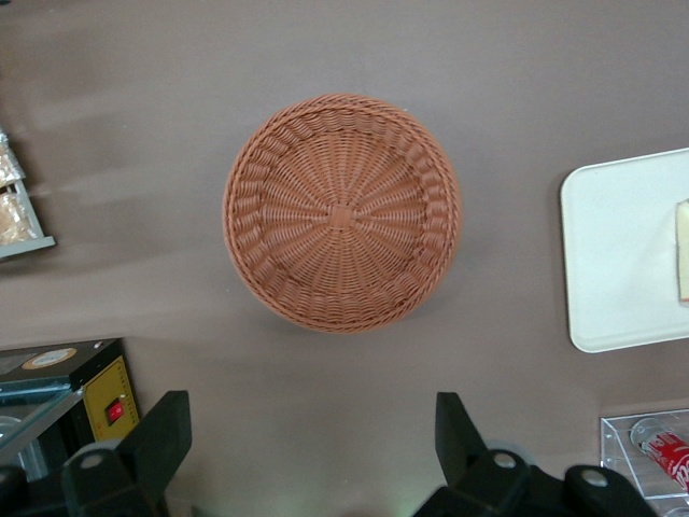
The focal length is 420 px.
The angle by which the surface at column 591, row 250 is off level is 0 deg.
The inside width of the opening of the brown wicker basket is 28 cm.
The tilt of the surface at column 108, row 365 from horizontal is 89 deg.
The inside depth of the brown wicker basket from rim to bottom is 5 cm.
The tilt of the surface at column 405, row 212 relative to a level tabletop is 2 deg.
